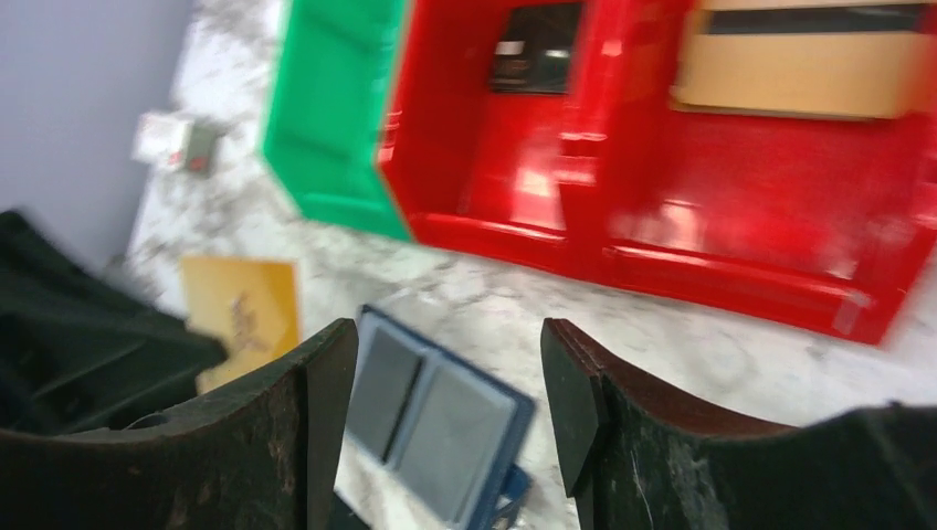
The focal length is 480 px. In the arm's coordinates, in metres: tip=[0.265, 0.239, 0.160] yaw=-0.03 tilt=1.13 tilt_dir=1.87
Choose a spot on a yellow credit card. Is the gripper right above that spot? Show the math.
Yellow credit card: at (239, 289)
Spot straight below the gripper: (603, 333)
Gap right in the picture ≈ -0.120 m
Gap up in the picture ≈ 0.019 m
Picture right, in the arm's axes = (cos(yaw), sin(yaw)) = (cos(-0.03), sin(-0.03)) = (1.000, -0.030)
Picture up, in the arm's axes = (-sin(yaw), cos(yaw)) = (0.030, 1.000)
Move = gap right * picture right + gap up * picture up = -0.120 * (1.000, -0.030) + 0.019 * (0.030, 1.000) = (-0.119, 0.023) m
New position = tip + move = (0.265, 0.239) + (-0.119, 0.023) = (0.146, 0.262) m
Distance to move = sqrt((-0.119)^2 + 0.023^2) = 0.121 m
Lined up (within 0.02 m)? 0.121 >= 0.02, so no
